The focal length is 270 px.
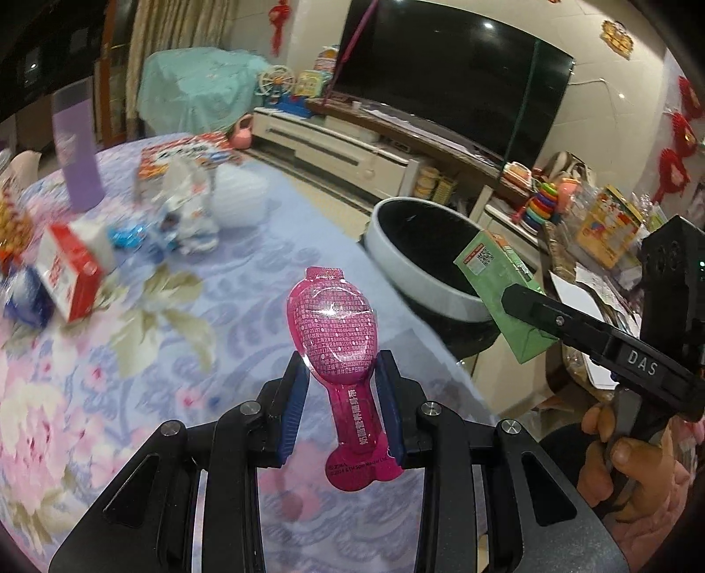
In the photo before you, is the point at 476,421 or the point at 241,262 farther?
the point at 241,262

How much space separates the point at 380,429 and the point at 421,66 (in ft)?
4.853

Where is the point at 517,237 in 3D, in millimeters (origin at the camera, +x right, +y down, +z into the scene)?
(757, -225, 959)

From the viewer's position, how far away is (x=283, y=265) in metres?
0.249

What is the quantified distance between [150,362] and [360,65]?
1584 millimetres

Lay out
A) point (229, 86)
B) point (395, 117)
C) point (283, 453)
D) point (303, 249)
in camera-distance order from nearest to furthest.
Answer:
point (283, 453), point (303, 249), point (395, 117), point (229, 86)

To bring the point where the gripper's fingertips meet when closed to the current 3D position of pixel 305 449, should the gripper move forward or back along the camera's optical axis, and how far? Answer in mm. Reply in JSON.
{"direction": "forward", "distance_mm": 19}

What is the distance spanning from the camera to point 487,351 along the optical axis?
2.413 feet

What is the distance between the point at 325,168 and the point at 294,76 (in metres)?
0.814

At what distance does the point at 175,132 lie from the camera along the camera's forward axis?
1.287 metres

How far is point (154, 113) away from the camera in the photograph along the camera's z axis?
130.3 cm

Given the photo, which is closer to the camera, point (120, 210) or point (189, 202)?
point (189, 202)

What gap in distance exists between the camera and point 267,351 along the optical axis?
7.53 inches

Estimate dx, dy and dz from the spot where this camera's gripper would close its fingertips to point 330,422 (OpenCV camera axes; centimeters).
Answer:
(-0.6, 5.3, 3.5)

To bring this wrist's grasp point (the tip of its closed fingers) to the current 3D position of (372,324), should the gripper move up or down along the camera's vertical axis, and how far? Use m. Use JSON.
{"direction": "up", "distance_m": 0.019}

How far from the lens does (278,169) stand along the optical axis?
1.503 metres

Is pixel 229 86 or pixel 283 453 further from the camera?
pixel 229 86

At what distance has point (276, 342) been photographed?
198 mm

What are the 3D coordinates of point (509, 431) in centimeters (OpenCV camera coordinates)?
(5.1, 4.2, 6.1)

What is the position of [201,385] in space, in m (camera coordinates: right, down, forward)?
(-0.095, 0.065, 0.162)

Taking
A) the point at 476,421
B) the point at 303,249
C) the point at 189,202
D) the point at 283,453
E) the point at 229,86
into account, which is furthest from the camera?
the point at 229,86

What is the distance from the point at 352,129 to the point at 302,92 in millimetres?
531

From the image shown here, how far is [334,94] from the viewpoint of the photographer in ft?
4.178

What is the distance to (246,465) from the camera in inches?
2.18

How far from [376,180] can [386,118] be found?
1.125ft

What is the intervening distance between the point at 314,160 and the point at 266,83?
72.3 centimetres

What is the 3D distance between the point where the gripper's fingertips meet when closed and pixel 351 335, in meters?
0.021
